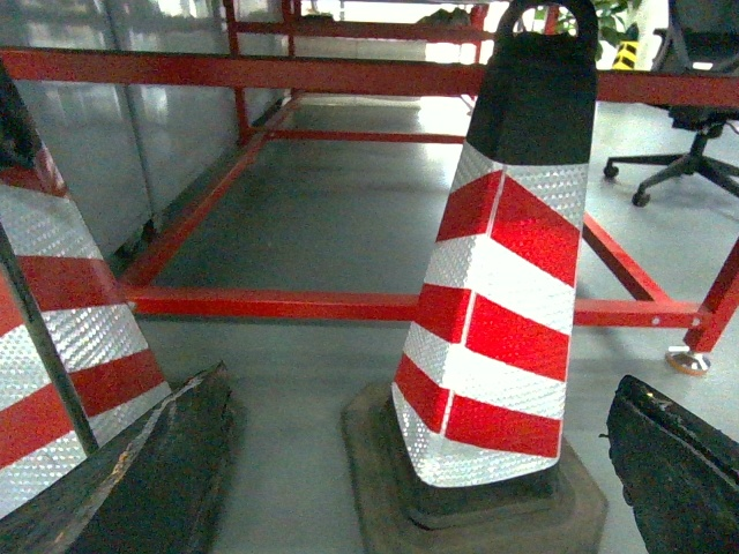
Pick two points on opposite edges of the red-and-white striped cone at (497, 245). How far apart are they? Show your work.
Real size ≈ 16.0 cm
Opposite edges: (436, 239), (578, 253)
Apparent size = √((578 - 436)² + (253 - 239)²) = 143 px
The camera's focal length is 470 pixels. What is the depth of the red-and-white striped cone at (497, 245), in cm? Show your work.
Distance from the camera = focal length · real size / apparent size = 470 · 16.0 / 143 = 52.6 cm
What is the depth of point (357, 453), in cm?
72.7
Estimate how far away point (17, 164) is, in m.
0.426
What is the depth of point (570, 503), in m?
0.665
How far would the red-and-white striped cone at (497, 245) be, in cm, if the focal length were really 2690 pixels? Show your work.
Distance from the camera = focal length · real size / apparent size = 2690 · 16.0 / 143 = 301.0 cm
